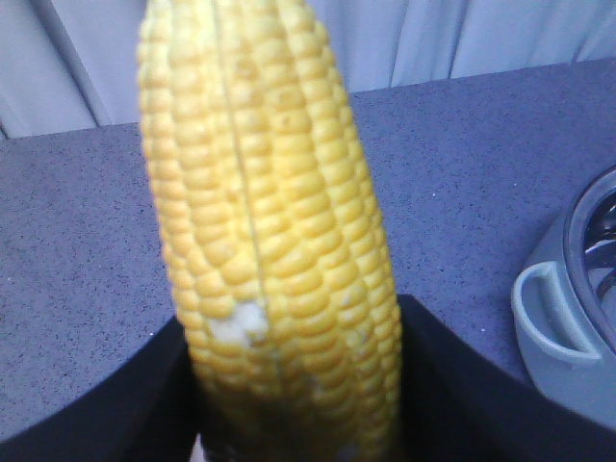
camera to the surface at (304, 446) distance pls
3.6 inches
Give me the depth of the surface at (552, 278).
13.3 inches
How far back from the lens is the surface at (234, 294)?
3.4 inches
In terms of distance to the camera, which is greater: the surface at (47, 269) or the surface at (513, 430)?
the surface at (47, 269)
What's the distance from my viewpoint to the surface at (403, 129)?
24.1 inches
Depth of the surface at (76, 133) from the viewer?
25.6 inches
